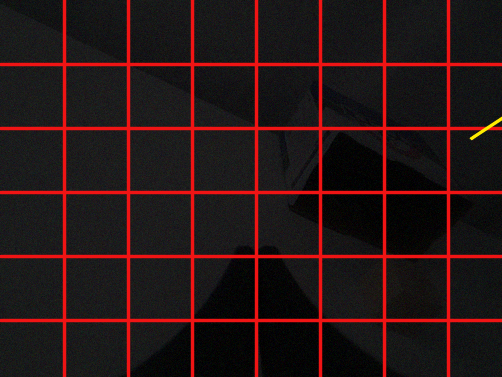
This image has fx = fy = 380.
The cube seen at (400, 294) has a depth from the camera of 16.6 inches.
